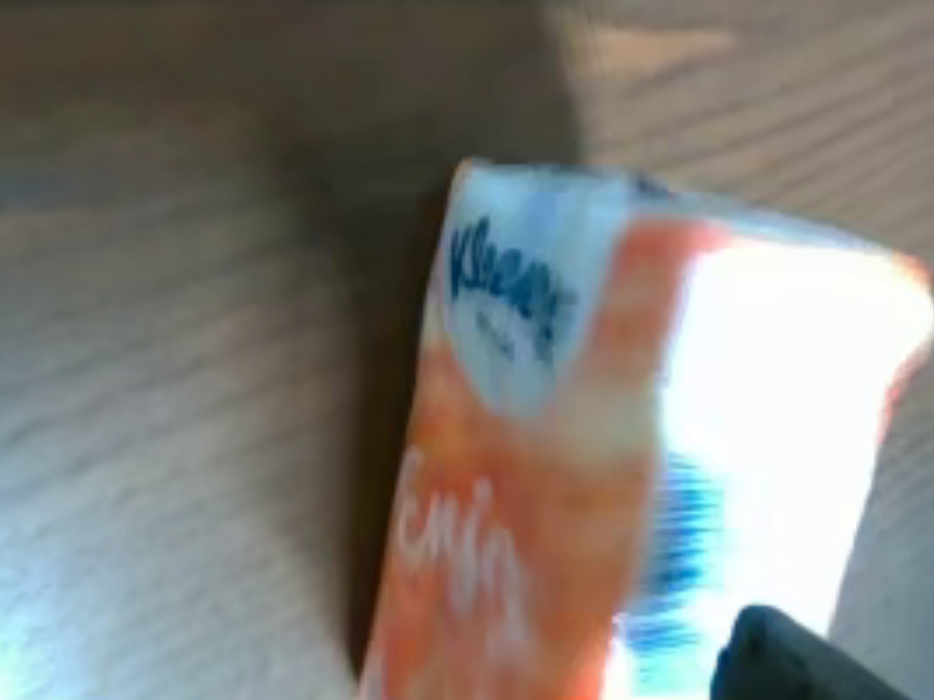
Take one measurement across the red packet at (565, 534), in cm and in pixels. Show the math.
Real span ≈ 5.1 cm
Endpoints: (397, 497), (834, 595)
Span in the image = √((834 - 397)² + (595 - 497)²) = 448 px
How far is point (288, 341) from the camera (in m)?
0.13
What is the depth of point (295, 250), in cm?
13.2
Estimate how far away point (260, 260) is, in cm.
13.0
